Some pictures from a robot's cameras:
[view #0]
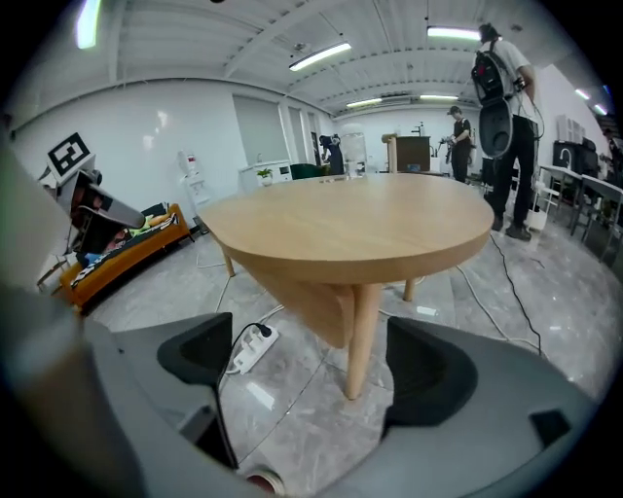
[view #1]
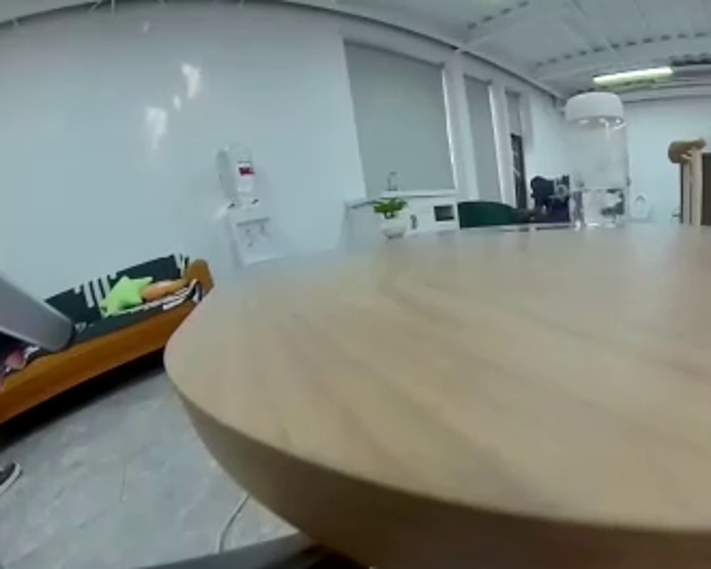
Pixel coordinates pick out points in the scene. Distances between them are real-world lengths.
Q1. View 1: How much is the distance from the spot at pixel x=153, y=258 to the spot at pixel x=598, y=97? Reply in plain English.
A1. The estimated distance from the spot at pixel x=598, y=97 to the spot at pixel x=153, y=258 is 2557 millimetres.

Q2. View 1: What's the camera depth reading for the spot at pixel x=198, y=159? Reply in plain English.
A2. The estimated depth of the spot at pixel x=198, y=159 from the camera is 2384 millimetres.

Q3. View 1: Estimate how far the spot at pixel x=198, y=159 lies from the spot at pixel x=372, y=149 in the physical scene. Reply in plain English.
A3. A string stretched from the spot at pixel x=372, y=149 to the spot at pixel x=198, y=159 would measure 1574 millimetres.

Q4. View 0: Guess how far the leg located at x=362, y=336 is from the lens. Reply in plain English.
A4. The photo places the leg located at x=362, y=336 at a depth of 160 millimetres.

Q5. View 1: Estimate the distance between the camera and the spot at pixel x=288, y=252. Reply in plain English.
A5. The spot at pixel x=288, y=252 appears at a camera distance of 2755 millimetres.

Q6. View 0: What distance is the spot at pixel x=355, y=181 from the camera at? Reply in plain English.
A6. From where the picture was taken, the spot at pixel x=355, y=181 is about 312 millimetres away.

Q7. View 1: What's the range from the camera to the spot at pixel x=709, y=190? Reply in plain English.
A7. The distance between the lens and the spot at pixel x=709, y=190 is 908 millimetres.

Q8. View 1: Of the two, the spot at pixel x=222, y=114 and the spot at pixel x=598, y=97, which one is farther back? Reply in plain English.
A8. Of the spot at pixel x=222, y=114 and the spot at pixel x=598, y=97, the more distant from the viewpoint is the spot at pixel x=222, y=114.

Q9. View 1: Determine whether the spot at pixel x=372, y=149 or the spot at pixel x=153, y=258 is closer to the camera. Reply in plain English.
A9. The spot at pixel x=372, y=149 and the spot at pixel x=153, y=258 differ in depth, and the closer of them is the spot at pixel x=153, y=258.

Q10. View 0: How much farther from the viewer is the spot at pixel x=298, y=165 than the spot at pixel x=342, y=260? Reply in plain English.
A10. From the camera, the spot at pixel x=298, y=165 is more distant than the spot at pixel x=342, y=260 by 3046 millimetres.

